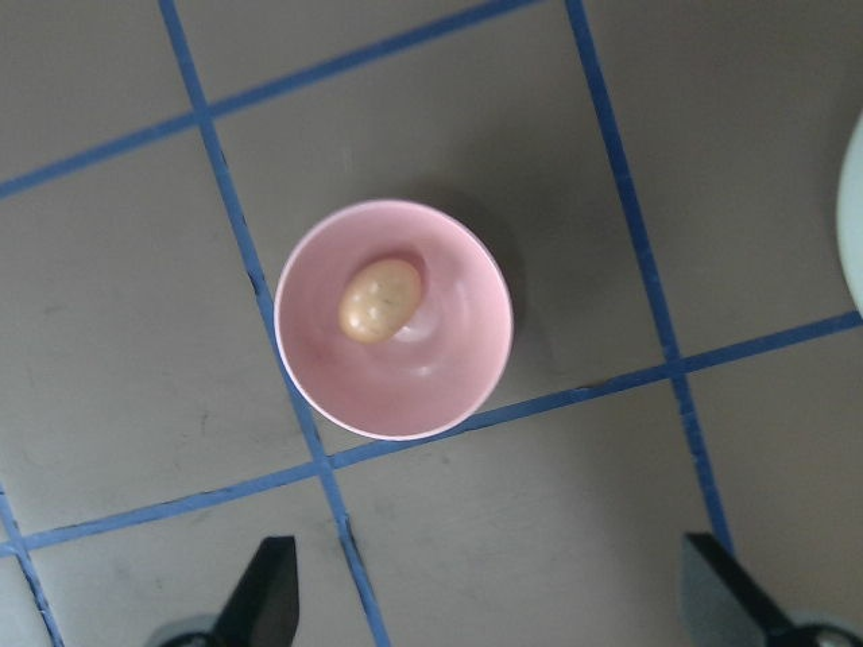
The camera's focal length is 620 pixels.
- If a sorter got both items wrong, which would it have put in the 'large' bin: the tan egg at <382, 297> or the pink bowl at <406, 387>?
- the tan egg
- Does the pink bowl at <406, 387> need a smaller clear spot on the shelf than the tan egg at <382, 297> before the robot sets it down?
- no
